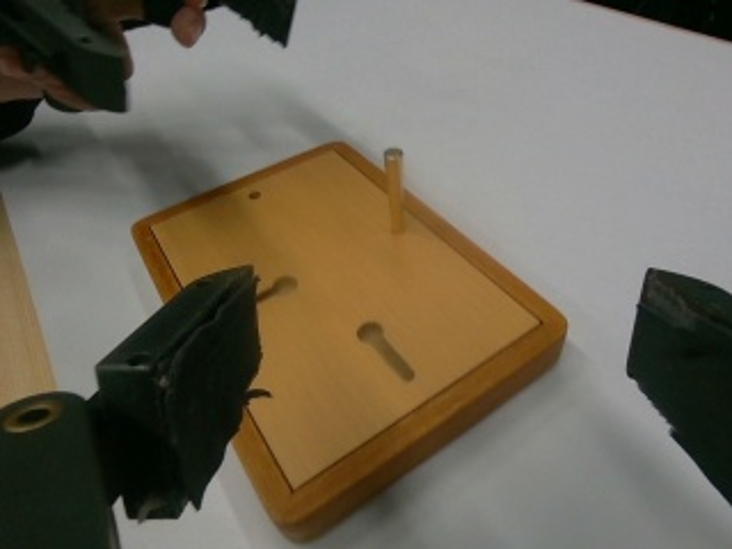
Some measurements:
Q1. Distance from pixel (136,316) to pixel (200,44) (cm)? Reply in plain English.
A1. Close to 32.9 cm.

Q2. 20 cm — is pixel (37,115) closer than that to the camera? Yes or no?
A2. no

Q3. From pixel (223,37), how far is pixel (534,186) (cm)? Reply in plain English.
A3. About 34.7 cm apart.

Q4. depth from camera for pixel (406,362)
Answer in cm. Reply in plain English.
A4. Looks like 17.4 cm.

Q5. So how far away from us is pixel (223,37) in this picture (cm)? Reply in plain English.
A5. About 47.0 cm.

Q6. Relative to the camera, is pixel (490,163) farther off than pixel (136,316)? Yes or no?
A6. yes

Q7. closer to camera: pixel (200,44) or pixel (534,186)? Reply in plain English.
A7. Should be pixel (534,186).

